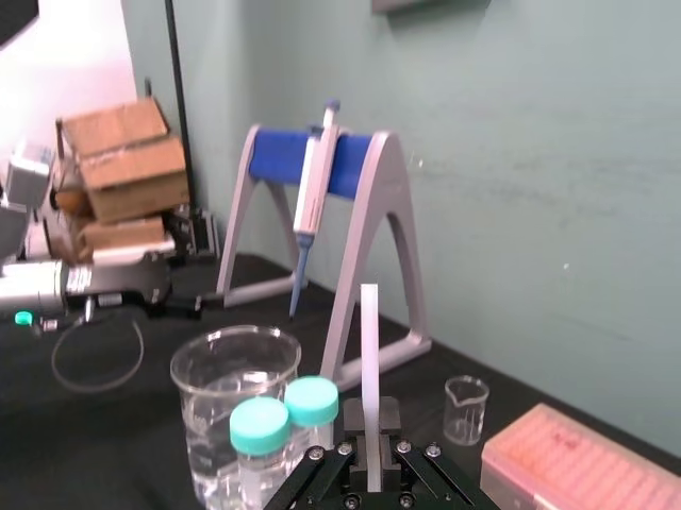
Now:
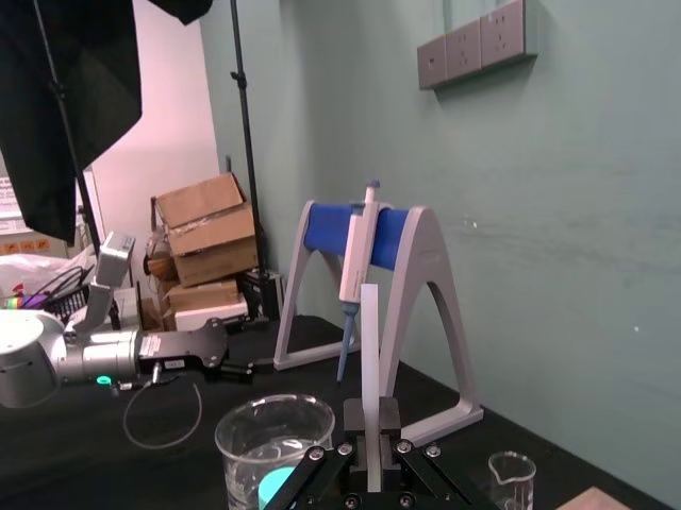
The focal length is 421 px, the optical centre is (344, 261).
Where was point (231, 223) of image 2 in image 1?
[155, 155]
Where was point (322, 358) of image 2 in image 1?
[271, 295]
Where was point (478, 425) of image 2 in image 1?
[427, 354]
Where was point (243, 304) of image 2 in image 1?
[170, 244]
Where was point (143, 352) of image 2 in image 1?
[71, 286]
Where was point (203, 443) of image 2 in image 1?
[145, 383]
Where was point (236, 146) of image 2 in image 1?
[157, 67]
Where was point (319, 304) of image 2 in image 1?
[256, 242]
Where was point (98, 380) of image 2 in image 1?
[16, 319]
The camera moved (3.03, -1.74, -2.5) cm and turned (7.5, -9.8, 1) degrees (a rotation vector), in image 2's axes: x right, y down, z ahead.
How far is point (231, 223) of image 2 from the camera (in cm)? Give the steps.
Same point in image 1: (155, 155)
Lens distortion: small
Without the rotation = (155, 155) rotated by (-7.5, 9.8, -1) degrees = (238, 219)
Disparity in x = 238 − 231 = 7 px, too small to triangulate
Estimated depth ≈ 186.8 cm
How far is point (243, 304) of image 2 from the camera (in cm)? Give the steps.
Same point in image 1: (170, 244)
Lens distortion: small
Without the rotation = (170, 244) rotated by (-7.5, 9.8, -1) degrees = (249, 301)
Disparity in x = 249 − 243 = 6 px, too small to triangulate
Estimated depth ≈ 182.7 cm
